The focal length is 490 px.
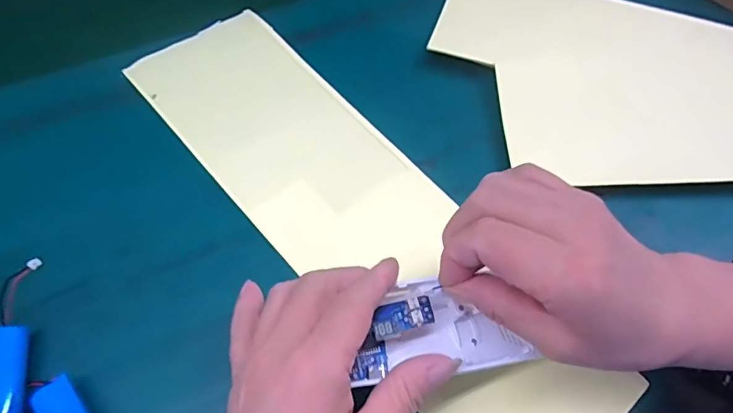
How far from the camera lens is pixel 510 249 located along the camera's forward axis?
0.198 meters

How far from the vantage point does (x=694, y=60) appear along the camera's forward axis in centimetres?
40.5

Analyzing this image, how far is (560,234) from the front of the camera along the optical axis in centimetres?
19.6

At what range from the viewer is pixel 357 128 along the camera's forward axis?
358mm

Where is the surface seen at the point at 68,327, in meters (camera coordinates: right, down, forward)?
(-0.169, 0.070, 0.298)

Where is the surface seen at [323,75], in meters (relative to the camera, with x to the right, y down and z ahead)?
(-0.031, -0.098, 0.386)

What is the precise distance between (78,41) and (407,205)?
1.097 meters

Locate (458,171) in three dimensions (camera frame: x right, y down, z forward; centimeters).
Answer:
(6.5, -2.4, 33.6)

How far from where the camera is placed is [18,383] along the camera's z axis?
270mm

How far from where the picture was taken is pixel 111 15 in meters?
1.170

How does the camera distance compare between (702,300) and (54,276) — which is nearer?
(702,300)

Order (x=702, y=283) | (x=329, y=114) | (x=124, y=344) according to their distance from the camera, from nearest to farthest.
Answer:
(x=702, y=283), (x=124, y=344), (x=329, y=114)

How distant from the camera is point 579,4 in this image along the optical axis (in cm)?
41.8

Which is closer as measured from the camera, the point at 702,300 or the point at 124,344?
the point at 702,300

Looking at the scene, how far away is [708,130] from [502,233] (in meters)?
0.352

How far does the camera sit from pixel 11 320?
295 mm

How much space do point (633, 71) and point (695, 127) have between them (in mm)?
81

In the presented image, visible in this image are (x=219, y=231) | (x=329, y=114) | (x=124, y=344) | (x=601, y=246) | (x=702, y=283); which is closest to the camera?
(x=601, y=246)

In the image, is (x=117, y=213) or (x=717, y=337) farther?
(x=117, y=213)

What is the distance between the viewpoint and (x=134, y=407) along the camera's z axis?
27.6 cm

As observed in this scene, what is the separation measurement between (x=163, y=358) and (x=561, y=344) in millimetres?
218

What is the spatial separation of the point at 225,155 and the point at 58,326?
0.465 ft

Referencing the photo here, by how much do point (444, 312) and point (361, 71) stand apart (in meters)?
0.206
